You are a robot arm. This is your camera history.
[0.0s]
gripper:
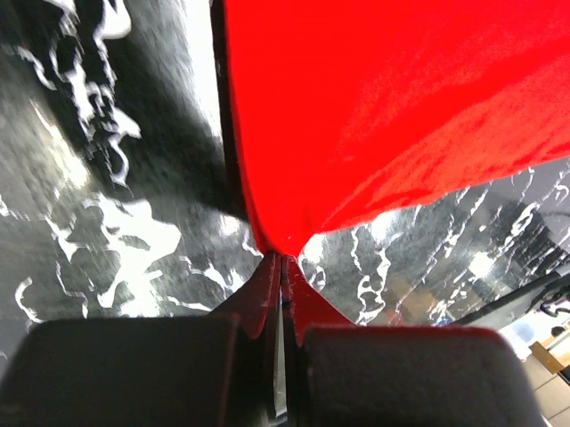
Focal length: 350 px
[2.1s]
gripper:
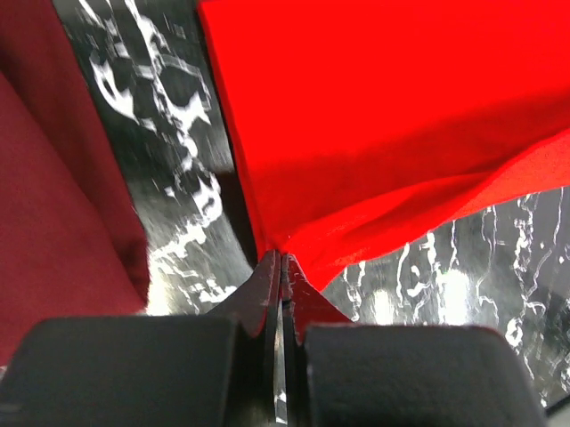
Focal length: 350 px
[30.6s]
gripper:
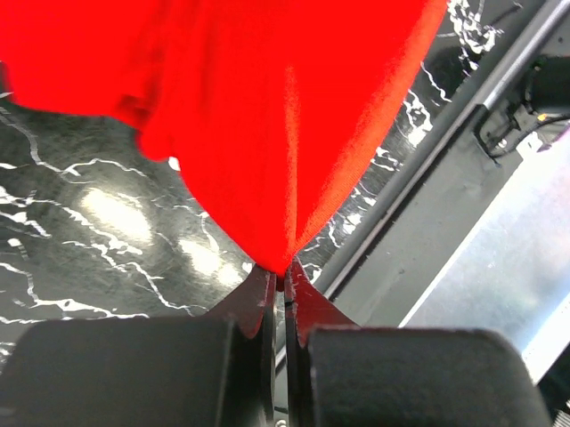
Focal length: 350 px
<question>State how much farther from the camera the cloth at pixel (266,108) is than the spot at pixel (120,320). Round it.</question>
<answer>approximately 13 cm</answer>
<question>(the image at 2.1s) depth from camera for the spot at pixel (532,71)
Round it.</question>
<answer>approximately 25 cm</answer>
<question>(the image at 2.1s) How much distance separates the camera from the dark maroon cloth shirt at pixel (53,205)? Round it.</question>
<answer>approximately 15 cm</answer>
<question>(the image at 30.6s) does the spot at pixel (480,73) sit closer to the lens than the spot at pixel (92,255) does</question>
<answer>no</answer>
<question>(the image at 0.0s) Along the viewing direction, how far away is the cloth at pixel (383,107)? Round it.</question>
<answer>approximately 14 cm</answer>
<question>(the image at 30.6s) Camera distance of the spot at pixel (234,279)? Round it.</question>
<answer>approximately 35 cm</answer>
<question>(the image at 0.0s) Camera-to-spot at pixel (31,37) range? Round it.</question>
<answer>approximately 8 cm</answer>
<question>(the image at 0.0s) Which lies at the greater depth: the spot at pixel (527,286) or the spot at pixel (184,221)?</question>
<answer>the spot at pixel (527,286)</answer>
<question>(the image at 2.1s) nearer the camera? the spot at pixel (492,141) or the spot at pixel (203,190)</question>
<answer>the spot at pixel (203,190)</answer>
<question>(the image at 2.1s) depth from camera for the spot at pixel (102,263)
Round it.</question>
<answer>approximately 16 cm</answer>
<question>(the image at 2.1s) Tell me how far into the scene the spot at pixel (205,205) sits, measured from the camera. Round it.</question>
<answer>approximately 21 cm</answer>
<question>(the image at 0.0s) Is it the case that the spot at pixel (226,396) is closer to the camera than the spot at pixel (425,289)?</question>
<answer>yes</answer>
